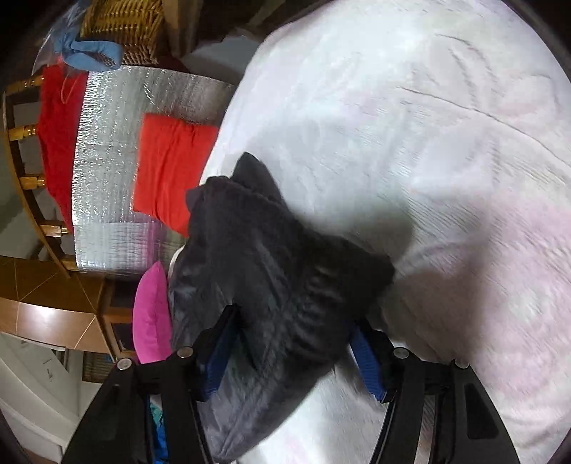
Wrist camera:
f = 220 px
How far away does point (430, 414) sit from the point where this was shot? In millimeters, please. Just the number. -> 65
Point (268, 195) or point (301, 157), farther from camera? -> point (268, 195)
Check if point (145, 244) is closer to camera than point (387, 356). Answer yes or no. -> no
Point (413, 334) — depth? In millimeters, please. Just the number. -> 82
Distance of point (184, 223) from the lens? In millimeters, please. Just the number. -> 678
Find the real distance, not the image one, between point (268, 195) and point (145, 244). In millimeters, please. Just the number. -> 973
